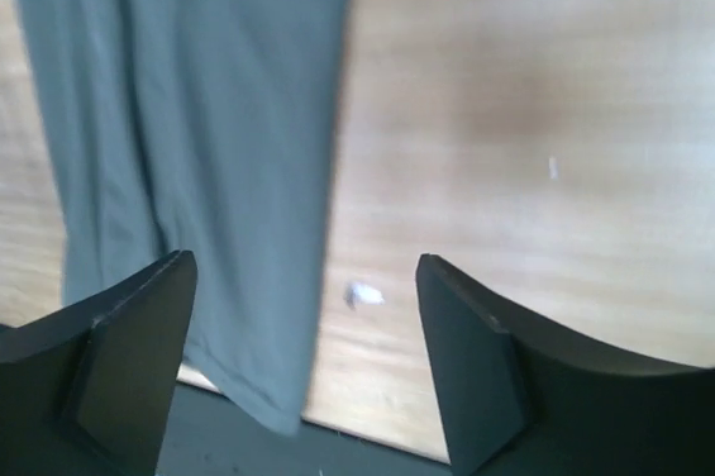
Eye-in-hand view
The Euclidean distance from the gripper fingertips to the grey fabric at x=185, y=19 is 14.3 cm.
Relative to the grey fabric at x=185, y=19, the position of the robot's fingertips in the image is lower.
